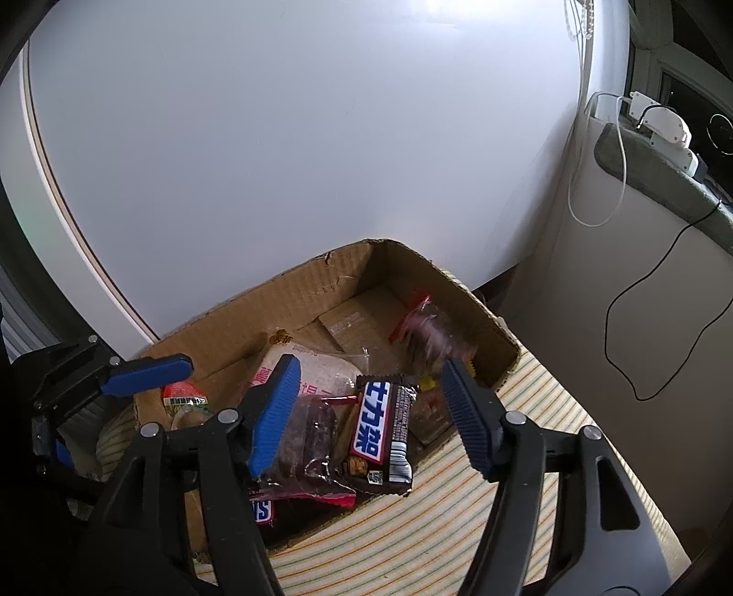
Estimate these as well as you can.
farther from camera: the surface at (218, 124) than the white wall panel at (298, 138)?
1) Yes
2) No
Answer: 2
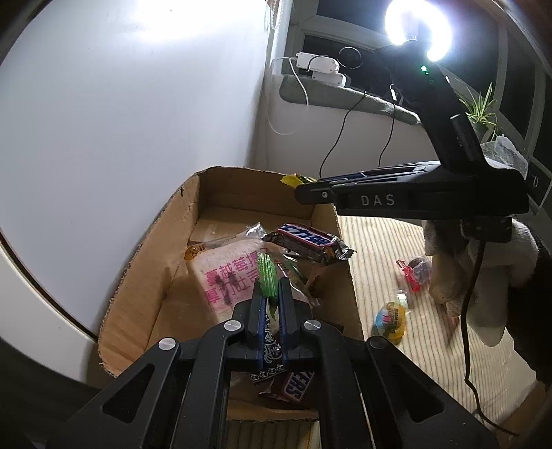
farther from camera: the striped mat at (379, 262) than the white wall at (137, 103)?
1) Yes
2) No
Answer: 1
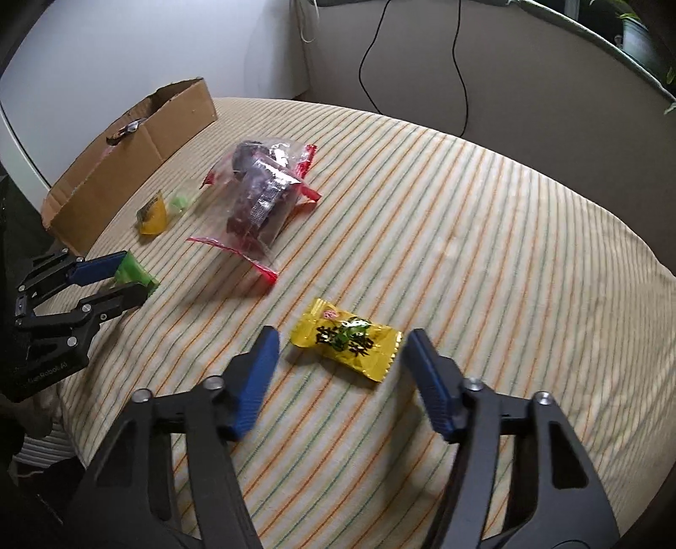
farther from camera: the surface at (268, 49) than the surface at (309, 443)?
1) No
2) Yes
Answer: 2
